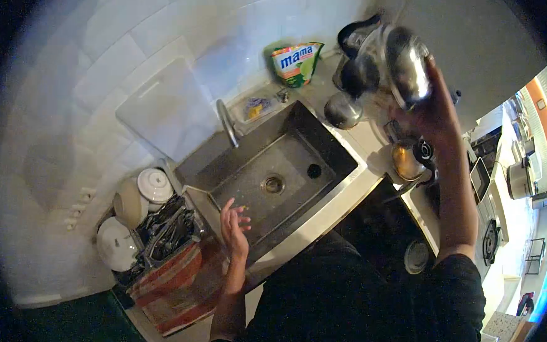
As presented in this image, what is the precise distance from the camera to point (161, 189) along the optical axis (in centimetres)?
57.8

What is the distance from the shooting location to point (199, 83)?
20.71 inches

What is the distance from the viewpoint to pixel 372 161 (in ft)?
2.143

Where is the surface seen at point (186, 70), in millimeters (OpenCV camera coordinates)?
(-250, -290, 456)

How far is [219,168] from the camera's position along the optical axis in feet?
2.541

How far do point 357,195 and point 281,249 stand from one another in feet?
1.070

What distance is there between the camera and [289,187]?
0.860m

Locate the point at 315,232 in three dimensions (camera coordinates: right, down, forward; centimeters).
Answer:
(14.2, 20.6, 61.0)

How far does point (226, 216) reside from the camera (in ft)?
1.654

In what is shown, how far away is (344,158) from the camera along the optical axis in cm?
86.4

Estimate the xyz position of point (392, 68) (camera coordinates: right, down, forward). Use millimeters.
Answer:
(169, -150, 207)

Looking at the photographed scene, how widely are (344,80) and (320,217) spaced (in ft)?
1.446

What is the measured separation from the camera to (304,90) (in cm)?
73.6

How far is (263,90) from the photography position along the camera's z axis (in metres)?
0.681
